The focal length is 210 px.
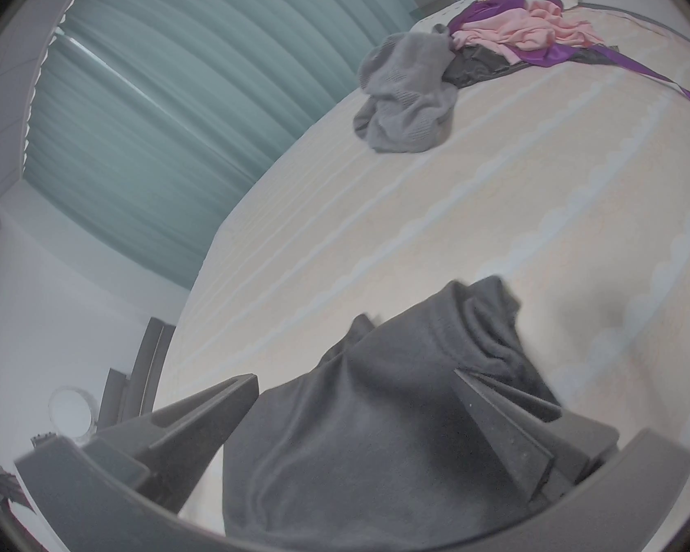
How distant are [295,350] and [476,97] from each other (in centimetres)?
39.8

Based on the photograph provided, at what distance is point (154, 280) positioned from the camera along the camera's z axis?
1821 millimetres

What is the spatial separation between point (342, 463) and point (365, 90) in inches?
15.99

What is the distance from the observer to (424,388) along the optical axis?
102 millimetres

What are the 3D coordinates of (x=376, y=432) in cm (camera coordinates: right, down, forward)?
(1.8, 9.0, 10.5)

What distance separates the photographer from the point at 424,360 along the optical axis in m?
0.11

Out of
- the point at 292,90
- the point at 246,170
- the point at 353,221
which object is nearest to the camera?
the point at 353,221

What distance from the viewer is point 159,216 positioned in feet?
4.72

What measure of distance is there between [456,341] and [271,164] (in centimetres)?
159.5

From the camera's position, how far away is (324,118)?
0.86m

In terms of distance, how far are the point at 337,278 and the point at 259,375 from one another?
148 mm

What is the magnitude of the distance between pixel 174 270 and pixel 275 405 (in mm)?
2473

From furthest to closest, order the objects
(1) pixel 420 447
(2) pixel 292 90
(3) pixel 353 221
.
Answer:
(2) pixel 292 90 → (3) pixel 353 221 → (1) pixel 420 447

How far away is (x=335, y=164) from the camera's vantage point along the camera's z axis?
383 mm

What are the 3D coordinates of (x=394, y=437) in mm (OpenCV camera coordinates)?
(27, 88, 97)

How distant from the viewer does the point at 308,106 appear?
1.10 metres

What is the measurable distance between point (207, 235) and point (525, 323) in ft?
6.93

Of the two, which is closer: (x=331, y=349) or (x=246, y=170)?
(x=331, y=349)

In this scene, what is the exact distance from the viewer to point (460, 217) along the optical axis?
0.493 feet

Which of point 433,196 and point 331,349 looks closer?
point 331,349

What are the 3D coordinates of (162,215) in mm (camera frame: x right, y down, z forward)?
(-1584, -509, 1451)

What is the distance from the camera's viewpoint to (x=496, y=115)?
16.8cm

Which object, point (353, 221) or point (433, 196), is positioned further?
point (353, 221)
